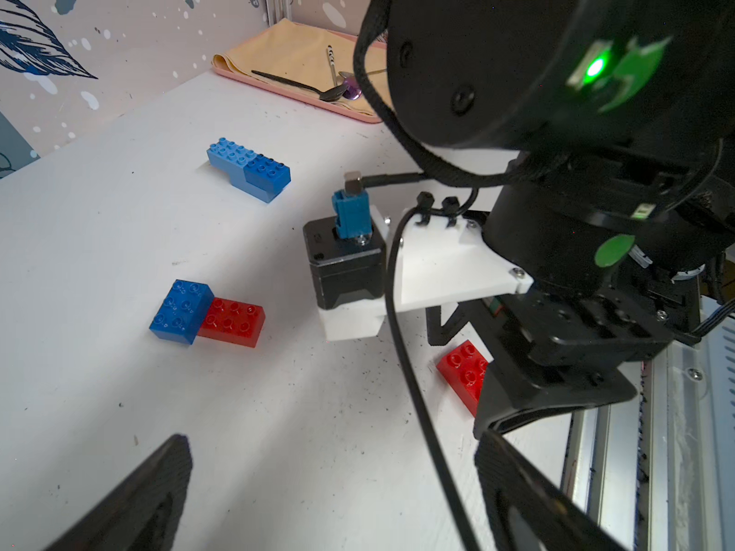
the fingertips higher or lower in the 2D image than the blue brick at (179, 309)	lower
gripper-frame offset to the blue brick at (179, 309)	5.2 in left, 2.5 in down and 6.5 in forward
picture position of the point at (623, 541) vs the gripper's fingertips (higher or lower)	lower
